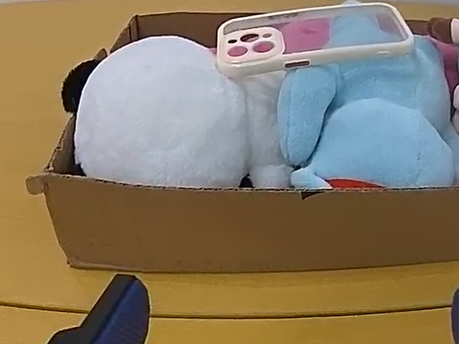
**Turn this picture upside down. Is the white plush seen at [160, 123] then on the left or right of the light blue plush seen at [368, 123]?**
Right

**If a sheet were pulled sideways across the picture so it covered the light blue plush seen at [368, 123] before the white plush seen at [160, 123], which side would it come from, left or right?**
Right

